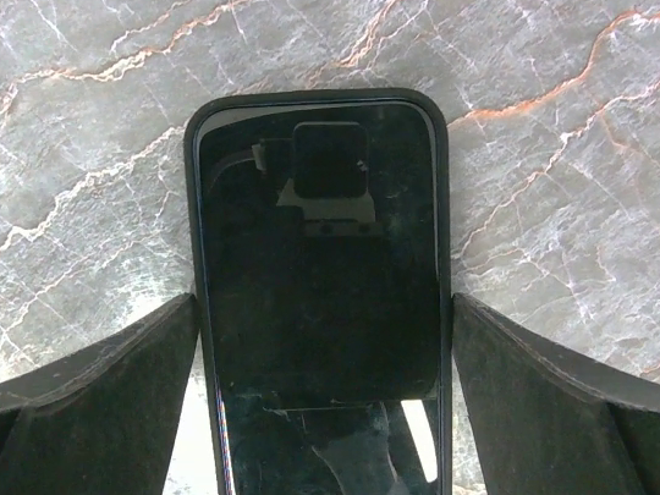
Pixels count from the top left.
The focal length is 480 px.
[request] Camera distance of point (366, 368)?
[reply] Maybe 15.2 cm.
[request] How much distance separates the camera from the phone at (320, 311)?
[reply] It's roughly 14.9 cm from the lens.
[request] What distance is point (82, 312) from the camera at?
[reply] Approximately 15.3 cm.
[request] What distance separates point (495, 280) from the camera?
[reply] Approximately 15.6 cm.
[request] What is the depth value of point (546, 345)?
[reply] I'd say 10.1 cm.
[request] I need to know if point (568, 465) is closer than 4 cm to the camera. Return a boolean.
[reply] false
